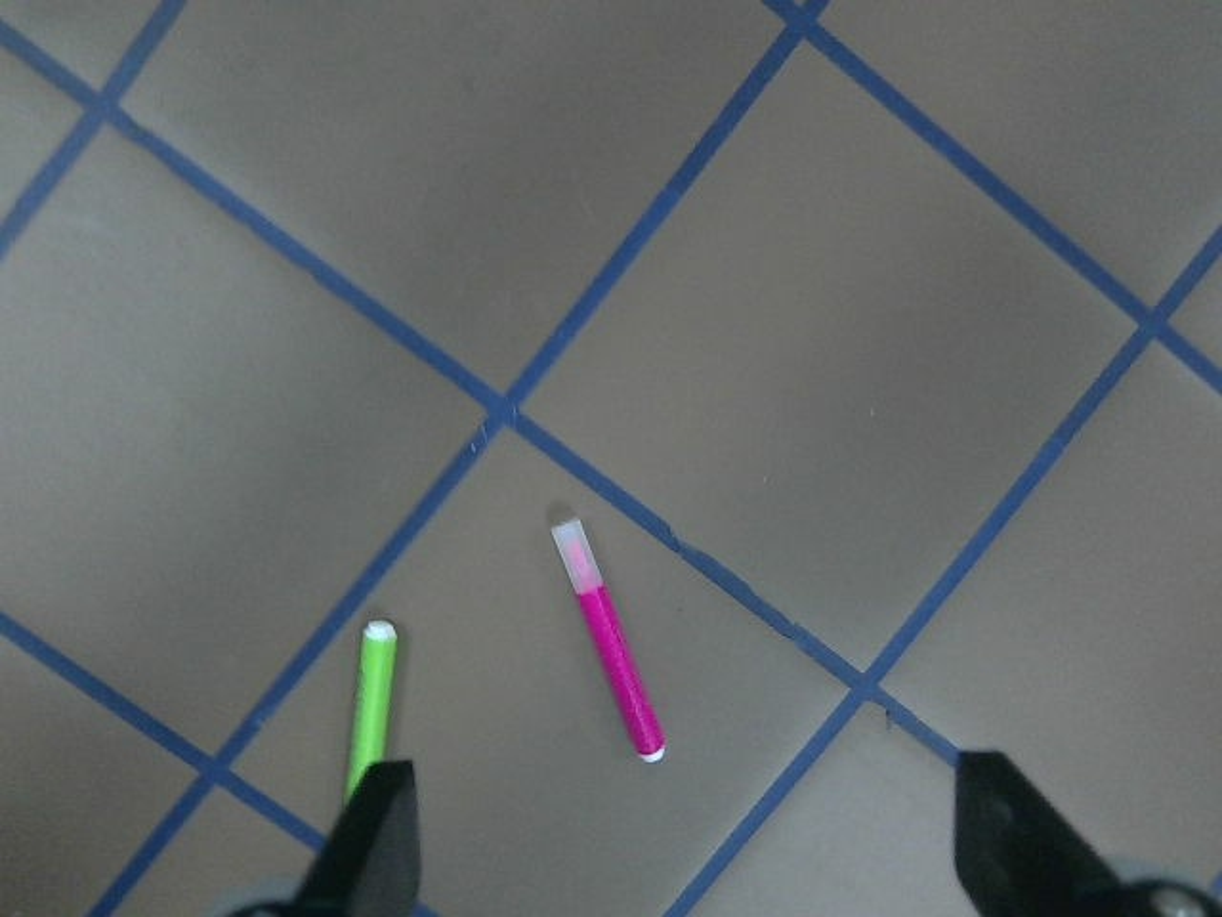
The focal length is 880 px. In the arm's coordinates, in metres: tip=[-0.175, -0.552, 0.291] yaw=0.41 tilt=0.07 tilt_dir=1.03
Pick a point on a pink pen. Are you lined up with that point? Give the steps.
Pink pen: at (638, 715)
Going straight down, the gripper lands at: (609, 541)
Error right in the image ≈ 0.014 m
Error up in the image ≈ -0.089 m
Image right, in the arm's axes = (cos(yaw), sin(yaw)) = (cos(0.41), sin(0.41)) = (0.917, 0.399)
Image up, in the arm's axes = (-sin(yaw), cos(yaw)) = (-0.399, 0.917)
Move = error right × image right + error up × image up = 0.014 × (0.917, 0.399) + (-0.089) × (-0.399, 0.917) = (0.048, -0.076) m
Goal = tip + move = (-0.175, -0.552) + (0.048, -0.076) = (-0.127, -0.628) m
Distance to move = √(0.048² + (-0.076)²) = 0.090 m
Lined up (within 0.02 m)? 0.090 ≥ 0.02, so no
